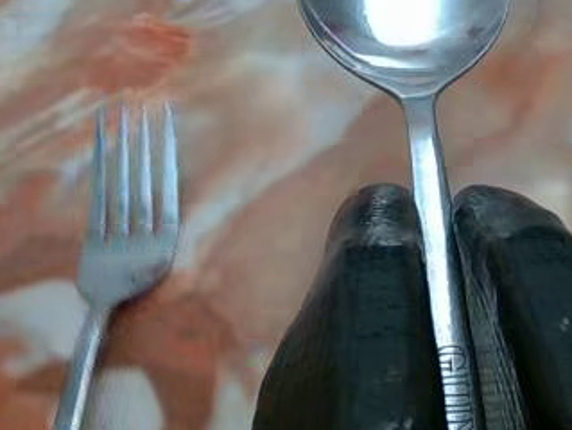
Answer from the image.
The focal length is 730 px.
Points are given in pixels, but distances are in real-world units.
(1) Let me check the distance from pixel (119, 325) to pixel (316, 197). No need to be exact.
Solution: 0.05 m
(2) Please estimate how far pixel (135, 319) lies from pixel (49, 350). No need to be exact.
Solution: 0.02 m
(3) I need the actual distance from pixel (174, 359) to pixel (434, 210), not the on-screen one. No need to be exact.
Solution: 0.07 m
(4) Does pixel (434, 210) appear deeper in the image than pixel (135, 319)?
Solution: nope
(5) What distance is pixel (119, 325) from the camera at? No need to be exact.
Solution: 0.15 m
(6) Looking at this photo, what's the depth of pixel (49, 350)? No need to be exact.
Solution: 0.15 m
